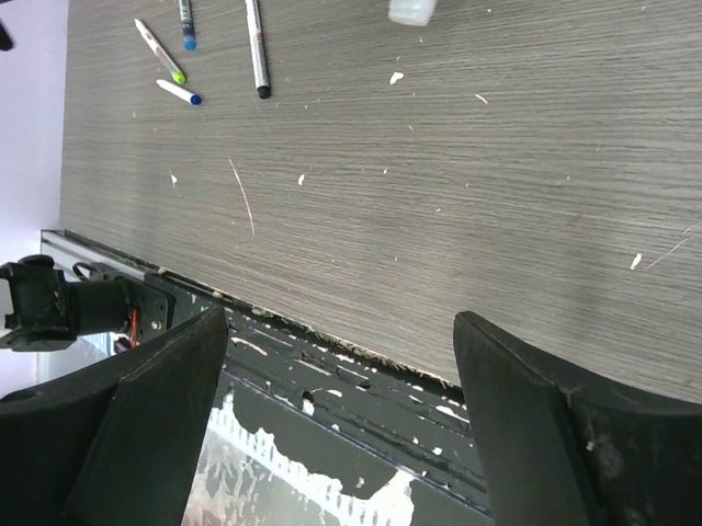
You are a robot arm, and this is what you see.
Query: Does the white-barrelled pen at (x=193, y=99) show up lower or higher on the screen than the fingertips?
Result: higher
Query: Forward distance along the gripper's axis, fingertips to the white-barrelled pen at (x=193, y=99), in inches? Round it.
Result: about 12 in
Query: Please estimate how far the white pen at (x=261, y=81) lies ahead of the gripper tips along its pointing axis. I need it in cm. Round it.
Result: about 27 cm
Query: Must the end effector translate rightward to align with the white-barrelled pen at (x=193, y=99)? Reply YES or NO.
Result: NO
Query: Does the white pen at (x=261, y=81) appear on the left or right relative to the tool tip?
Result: left
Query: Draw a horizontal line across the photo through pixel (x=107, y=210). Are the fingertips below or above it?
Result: below
